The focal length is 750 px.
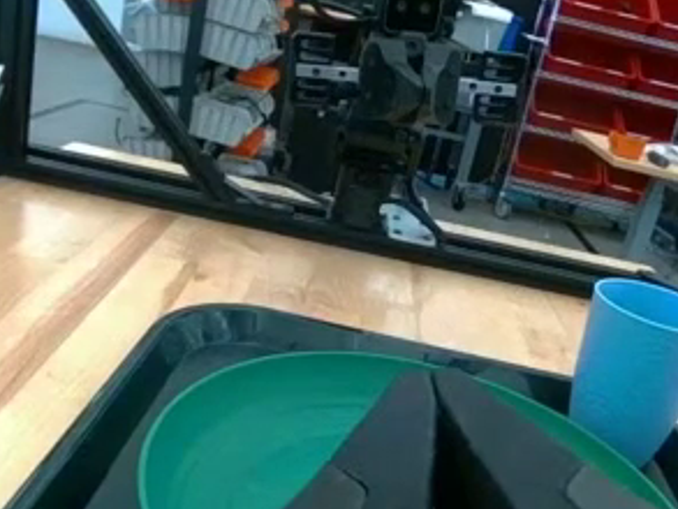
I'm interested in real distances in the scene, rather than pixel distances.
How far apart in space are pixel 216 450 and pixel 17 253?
0.986 feet

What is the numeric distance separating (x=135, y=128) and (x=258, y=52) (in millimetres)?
592

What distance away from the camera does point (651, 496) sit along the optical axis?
0.362 m

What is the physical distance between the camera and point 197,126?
298.2 centimetres

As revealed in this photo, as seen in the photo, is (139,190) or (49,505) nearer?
(49,505)

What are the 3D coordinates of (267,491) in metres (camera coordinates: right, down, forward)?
(-0.034, 0.112, 0.350)

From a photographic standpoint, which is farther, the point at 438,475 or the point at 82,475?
the point at 82,475

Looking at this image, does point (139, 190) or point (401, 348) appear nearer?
point (401, 348)

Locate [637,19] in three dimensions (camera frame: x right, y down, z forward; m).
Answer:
(1.454, -1.143, 3.622)

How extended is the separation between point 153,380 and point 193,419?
0.083 m

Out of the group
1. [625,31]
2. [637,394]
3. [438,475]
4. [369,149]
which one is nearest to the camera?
[438,475]

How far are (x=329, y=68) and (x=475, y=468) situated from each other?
0.512m

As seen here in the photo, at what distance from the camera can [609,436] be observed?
436mm

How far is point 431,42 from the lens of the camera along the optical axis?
0.550 m

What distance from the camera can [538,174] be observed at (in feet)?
13.229

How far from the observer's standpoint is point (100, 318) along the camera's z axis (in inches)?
19.73

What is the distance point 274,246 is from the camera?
2.322 ft

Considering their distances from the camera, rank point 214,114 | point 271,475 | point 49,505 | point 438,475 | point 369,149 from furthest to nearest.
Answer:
point 214,114 → point 369,149 → point 271,475 → point 49,505 → point 438,475

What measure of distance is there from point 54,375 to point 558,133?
3.589 meters

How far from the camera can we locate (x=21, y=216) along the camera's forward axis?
0.647 m

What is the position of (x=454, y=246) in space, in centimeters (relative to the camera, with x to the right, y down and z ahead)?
(12.2, -0.8, 78.4)

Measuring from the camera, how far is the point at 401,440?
79 millimetres

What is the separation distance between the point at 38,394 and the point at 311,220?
1.261 feet
